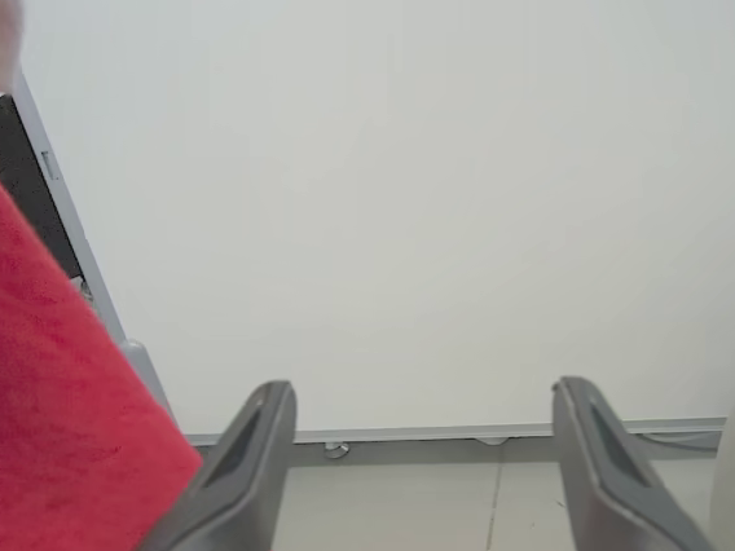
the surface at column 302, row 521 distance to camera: 81.4cm.
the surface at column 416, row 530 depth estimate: 76.2cm.
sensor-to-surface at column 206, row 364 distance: 87.4cm.
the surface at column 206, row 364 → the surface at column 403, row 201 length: 36.1cm.
